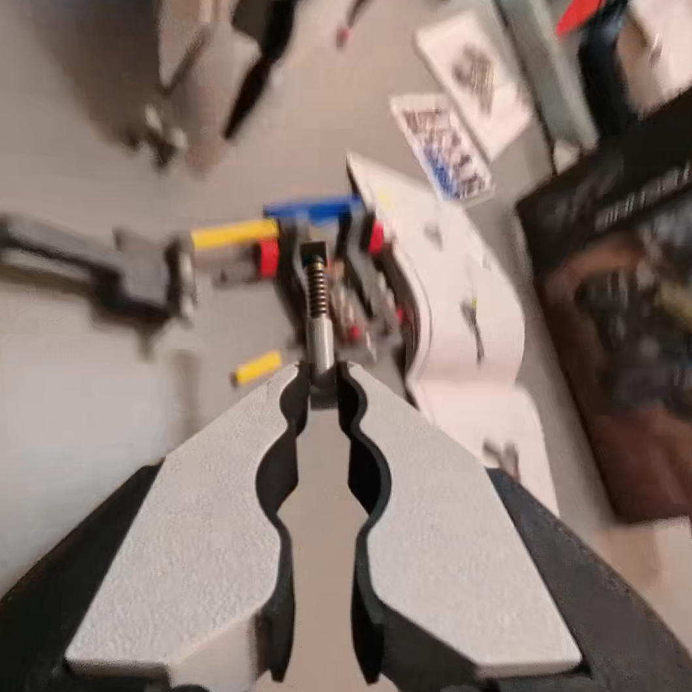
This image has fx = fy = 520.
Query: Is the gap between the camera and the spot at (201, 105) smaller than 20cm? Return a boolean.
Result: false
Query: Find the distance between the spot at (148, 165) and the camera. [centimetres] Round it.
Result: 21cm
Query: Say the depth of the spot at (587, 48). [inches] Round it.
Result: 90in
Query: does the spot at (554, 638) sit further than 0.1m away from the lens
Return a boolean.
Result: false
